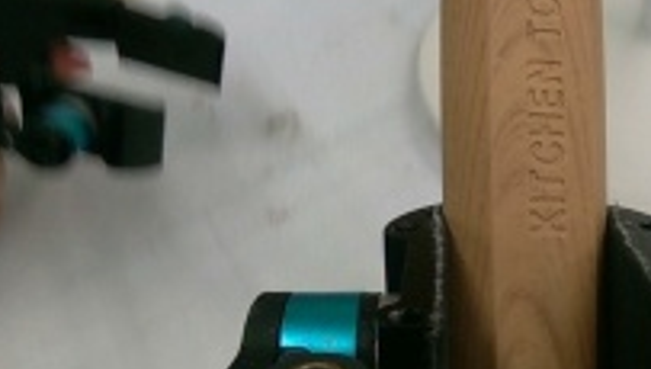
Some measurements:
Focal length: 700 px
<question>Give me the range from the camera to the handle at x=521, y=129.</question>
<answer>Somewhere near 3.6 inches.</answer>
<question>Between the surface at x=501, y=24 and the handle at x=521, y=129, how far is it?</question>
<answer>Roughly 0.6 inches in a straight line.</answer>
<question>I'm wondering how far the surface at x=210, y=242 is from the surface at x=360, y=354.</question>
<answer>About 8.8 inches apart.</answer>
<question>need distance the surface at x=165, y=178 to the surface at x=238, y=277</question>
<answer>Looks like 3.2 inches.</answer>
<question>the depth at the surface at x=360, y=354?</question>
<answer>About 3.0 inches from the camera.</answer>
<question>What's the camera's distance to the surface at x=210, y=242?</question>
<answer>Depth: 11.6 inches.</answer>
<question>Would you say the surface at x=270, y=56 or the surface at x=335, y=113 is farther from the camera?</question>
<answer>I think the surface at x=270, y=56.</answer>
